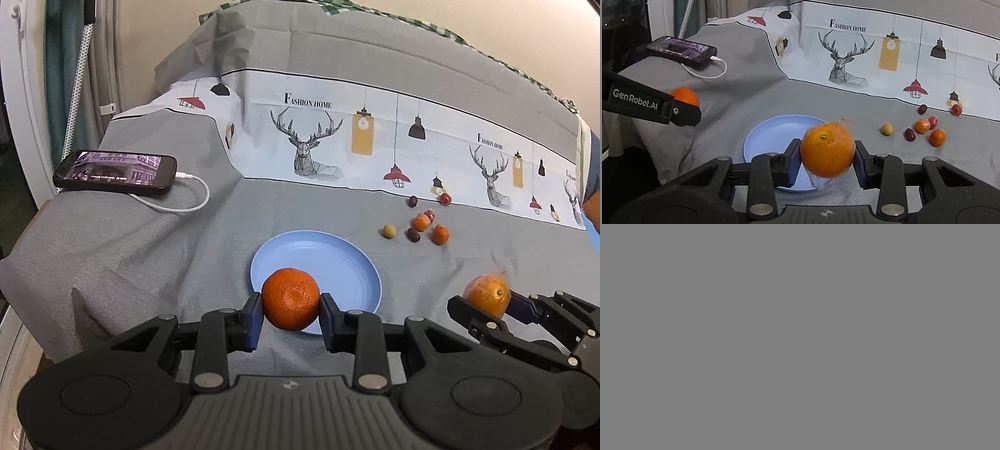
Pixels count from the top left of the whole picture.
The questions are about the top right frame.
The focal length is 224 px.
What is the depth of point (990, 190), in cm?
5.6
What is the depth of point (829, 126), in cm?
13.2
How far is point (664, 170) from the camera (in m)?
0.273
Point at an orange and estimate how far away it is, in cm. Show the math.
Position in the image: (827, 149)
Opposite edges: (816, 125), (839, 176)
Apparent size = √((839 - 816)² + (176 - 125)²) = 56 px
Physical size ≈ 3.3 cm
Depth = focal length × physical size / apparent size = 224 × 3.3 / 56 = 13.2 cm
